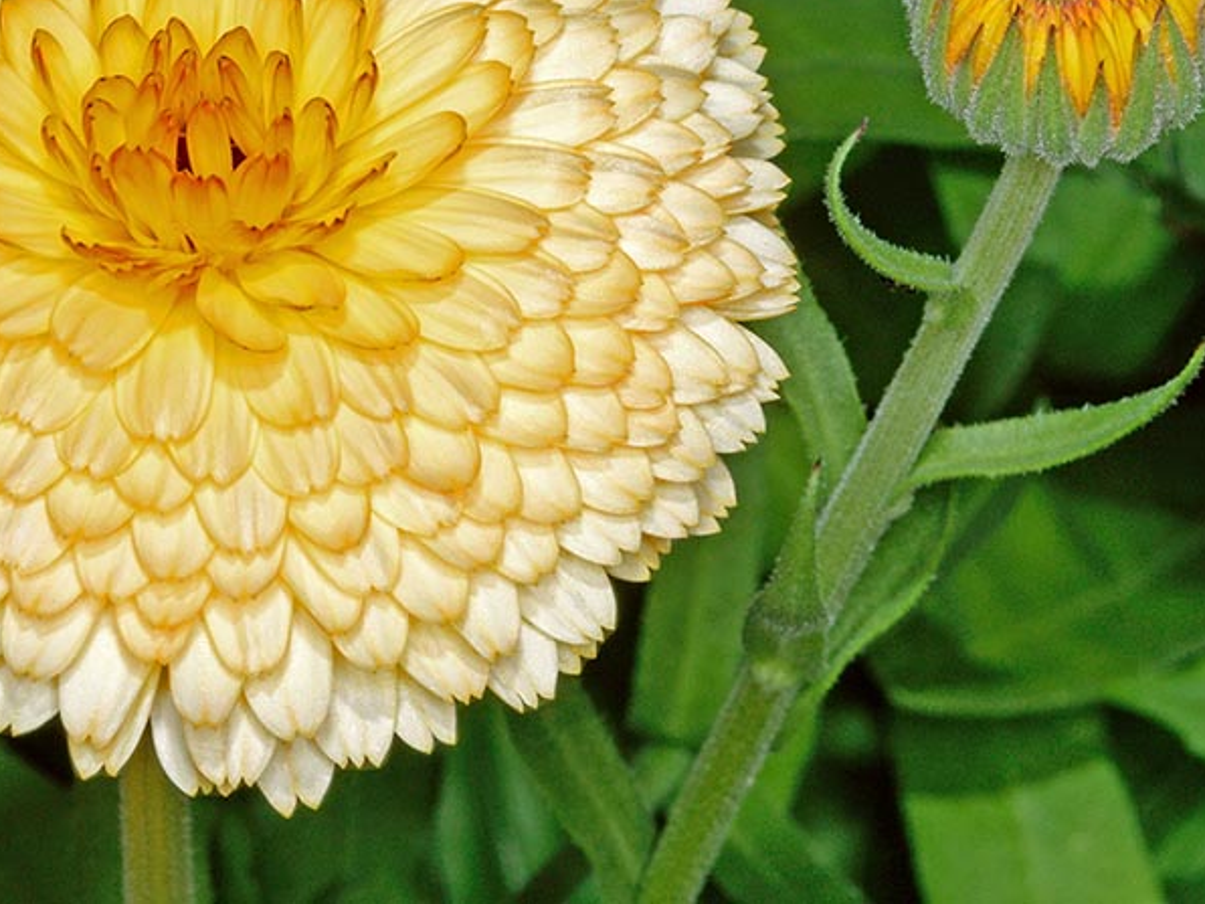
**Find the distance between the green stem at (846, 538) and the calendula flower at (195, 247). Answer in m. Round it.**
0.04 m

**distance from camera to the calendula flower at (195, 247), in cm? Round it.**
20 cm

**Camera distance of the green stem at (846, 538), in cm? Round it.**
21 cm

